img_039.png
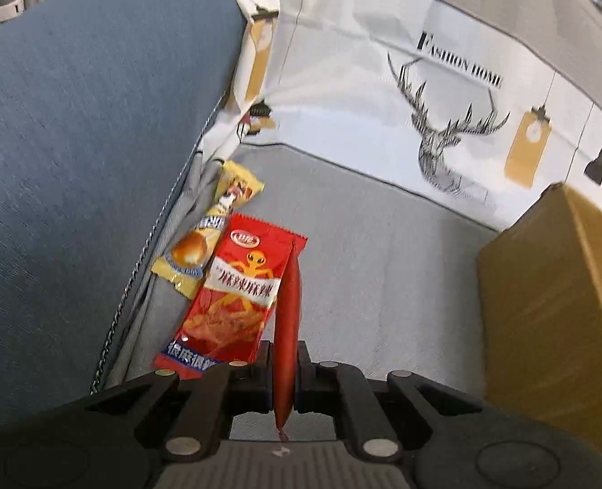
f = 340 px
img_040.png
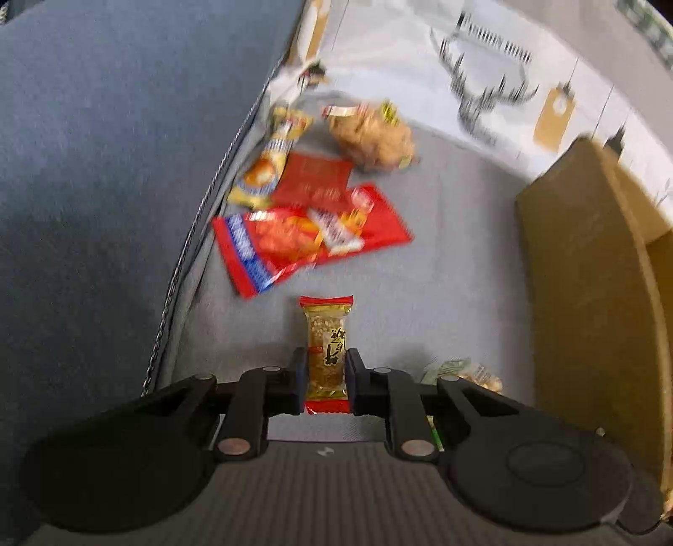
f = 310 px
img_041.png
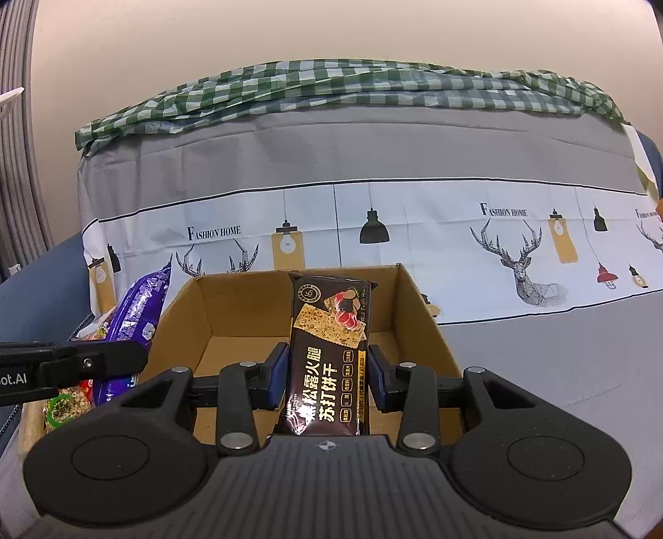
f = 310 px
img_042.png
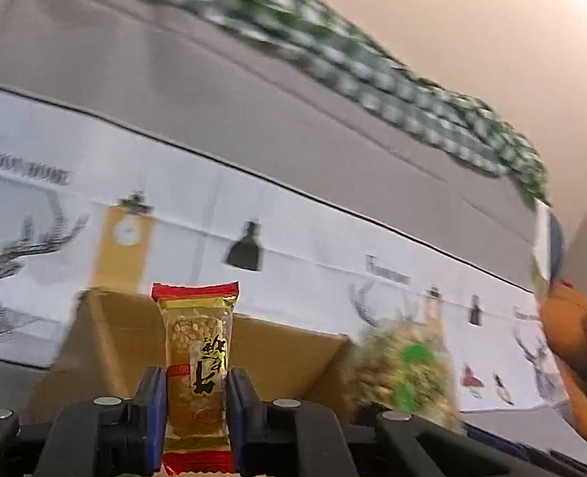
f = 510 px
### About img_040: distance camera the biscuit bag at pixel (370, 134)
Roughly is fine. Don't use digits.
twenty-four centimetres

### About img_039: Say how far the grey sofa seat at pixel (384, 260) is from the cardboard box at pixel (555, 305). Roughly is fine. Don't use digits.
sixteen centimetres

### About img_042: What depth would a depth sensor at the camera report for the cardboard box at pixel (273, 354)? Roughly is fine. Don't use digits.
forty-six centimetres

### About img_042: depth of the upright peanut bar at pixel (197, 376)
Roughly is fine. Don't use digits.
fourteen centimetres

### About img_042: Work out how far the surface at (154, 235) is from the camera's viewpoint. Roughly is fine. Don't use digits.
fifty-eight centimetres

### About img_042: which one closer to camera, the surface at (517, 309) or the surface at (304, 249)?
the surface at (304, 249)

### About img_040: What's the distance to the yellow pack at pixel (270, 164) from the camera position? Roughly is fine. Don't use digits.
twenty-two centimetres

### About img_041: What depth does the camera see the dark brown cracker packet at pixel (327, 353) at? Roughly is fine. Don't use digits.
fourteen centimetres

